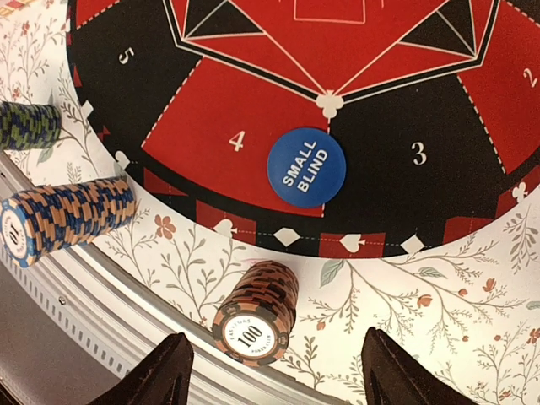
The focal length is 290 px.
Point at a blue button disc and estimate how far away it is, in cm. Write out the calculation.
Location: (306, 159)
Edge pixels: (279, 140), (334, 195)
Size in the image = sqrt((334 - 279)^2 + (195 - 140)^2) = 78 px
Actual size ≈ 4.7 cm
Distance = focal length * actual size / size in the image = 290 * 4.7 / 78 = 17.5 cm
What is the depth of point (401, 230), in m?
0.172
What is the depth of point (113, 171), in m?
0.200
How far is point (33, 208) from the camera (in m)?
0.115
